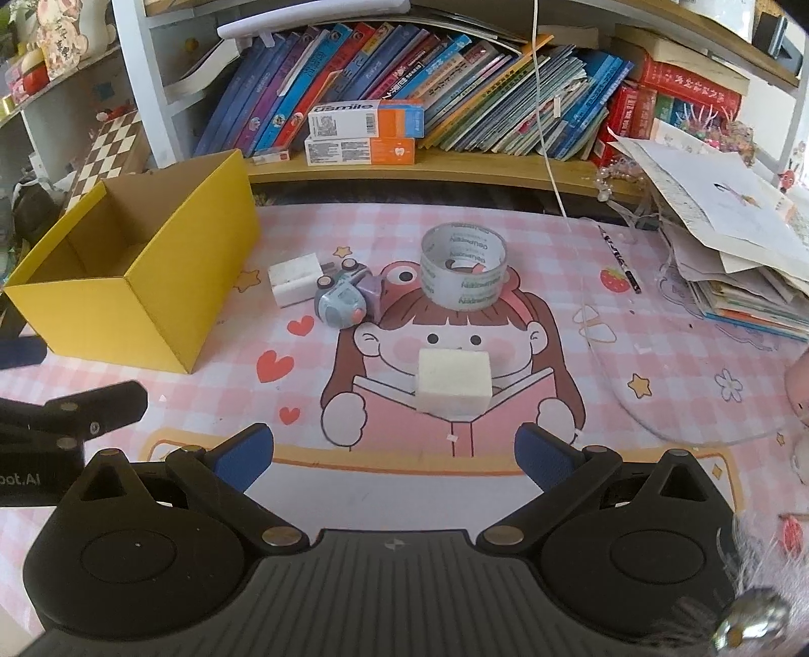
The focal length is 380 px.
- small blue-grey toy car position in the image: <344, 298>
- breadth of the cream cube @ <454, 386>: 0.054 m
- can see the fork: NO
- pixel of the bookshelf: <404, 75>
